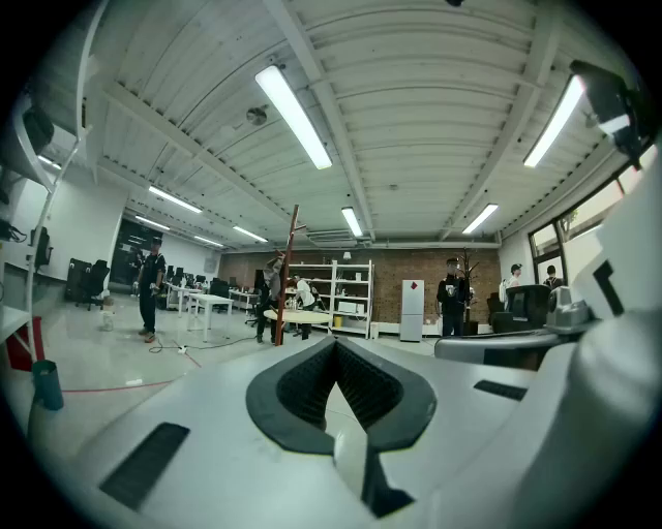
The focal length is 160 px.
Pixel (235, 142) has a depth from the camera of 1.517 m.
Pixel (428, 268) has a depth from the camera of 3.796 m.
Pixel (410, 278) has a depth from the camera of 3.901 m.
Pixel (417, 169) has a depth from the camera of 1.817 m.
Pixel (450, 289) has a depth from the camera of 1.902 m.
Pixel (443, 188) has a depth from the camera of 2.064 m.
